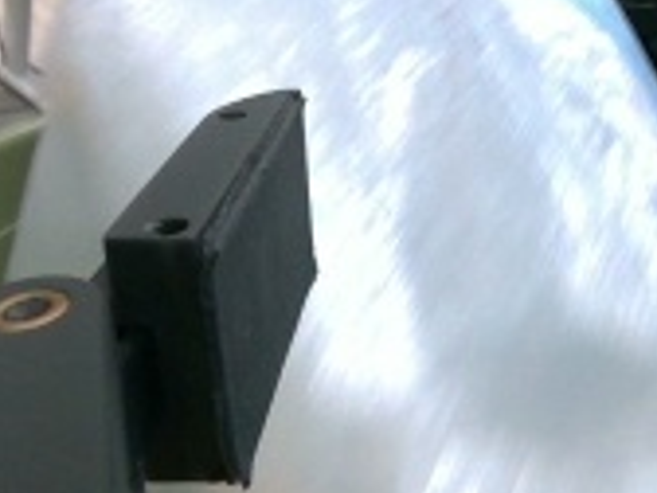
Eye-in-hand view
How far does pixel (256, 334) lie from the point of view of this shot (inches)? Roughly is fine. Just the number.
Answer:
4
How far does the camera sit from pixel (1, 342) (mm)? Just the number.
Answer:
75
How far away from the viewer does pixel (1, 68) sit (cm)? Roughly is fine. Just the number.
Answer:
222
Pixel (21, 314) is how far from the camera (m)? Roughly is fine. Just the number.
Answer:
0.08
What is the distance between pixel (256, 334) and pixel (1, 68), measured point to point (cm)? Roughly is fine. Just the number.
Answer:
231
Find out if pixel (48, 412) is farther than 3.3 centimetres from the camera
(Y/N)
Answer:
Y
